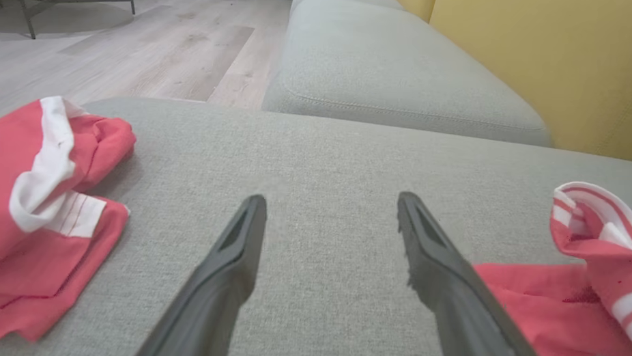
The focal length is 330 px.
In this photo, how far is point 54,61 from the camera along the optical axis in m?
1.37

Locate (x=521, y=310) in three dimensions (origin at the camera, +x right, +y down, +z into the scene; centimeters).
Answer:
(12.3, 8.0, 19.3)

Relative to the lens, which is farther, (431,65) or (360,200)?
(431,65)

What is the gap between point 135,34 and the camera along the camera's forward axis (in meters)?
1.78

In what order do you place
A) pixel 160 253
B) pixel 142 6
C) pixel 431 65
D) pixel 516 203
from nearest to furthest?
1. pixel 160 253
2. pixel 516 203
3. pixel 431 65
4. pixel 142 6

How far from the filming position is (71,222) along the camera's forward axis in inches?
8.05

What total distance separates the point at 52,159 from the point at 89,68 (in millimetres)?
1421

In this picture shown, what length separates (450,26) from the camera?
1.24m

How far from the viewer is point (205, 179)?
28.7cm

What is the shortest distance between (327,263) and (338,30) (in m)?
0.79

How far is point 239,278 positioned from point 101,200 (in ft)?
0.60

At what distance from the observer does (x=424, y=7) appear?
4.982ft

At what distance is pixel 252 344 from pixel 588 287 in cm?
20.3

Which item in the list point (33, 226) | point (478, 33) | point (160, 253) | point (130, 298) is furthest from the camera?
point (478, 33)

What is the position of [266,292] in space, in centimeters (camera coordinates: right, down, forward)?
(-3.0, 7.0, 20.4)

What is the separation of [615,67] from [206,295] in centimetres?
75.7

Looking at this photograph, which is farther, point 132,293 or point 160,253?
point 160,253

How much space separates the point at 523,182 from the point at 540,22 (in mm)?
633

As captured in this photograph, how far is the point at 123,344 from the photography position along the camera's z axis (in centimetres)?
17.4

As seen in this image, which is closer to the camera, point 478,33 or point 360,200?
point 360,200

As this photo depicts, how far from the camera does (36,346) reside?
169 mm

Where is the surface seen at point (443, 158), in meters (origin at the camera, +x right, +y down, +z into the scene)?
(0.141, -0.021, 0.364)

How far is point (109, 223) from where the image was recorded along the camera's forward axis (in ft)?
0.72
